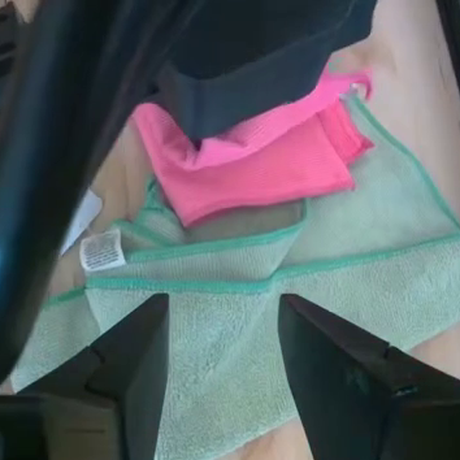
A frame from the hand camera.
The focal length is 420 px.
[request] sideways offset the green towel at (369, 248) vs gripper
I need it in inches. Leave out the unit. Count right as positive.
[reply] +4.6
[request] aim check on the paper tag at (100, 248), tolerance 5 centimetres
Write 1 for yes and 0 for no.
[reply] 0
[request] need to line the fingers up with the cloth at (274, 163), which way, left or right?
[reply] right
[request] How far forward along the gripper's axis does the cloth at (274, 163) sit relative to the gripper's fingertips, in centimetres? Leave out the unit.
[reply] 18.1
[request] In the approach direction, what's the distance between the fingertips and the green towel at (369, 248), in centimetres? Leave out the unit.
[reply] 17.5
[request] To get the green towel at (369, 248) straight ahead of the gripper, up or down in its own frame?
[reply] down
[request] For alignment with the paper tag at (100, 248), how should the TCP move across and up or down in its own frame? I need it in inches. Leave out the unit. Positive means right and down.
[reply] -2.3, +1.4
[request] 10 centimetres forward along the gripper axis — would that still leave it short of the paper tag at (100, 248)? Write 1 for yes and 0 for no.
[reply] 1
